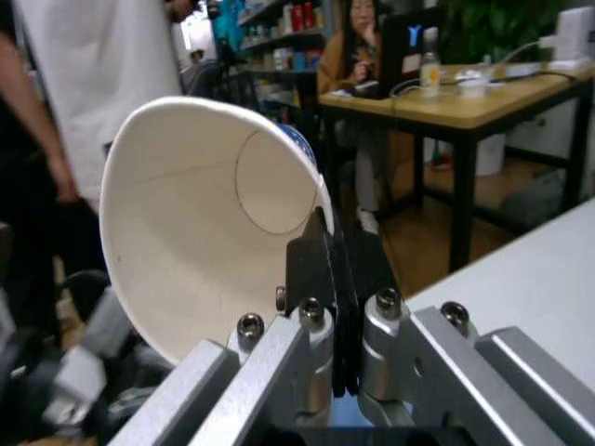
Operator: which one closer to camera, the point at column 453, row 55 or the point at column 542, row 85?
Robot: the point at column 542, row 85
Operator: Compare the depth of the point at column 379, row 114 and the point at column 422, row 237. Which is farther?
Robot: the point at column 422, row 237
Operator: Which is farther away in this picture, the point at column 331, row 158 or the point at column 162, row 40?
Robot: the point at column 331, row 158
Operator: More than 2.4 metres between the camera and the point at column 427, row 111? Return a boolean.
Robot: false
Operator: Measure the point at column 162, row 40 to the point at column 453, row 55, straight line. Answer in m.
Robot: about 2.21 metres
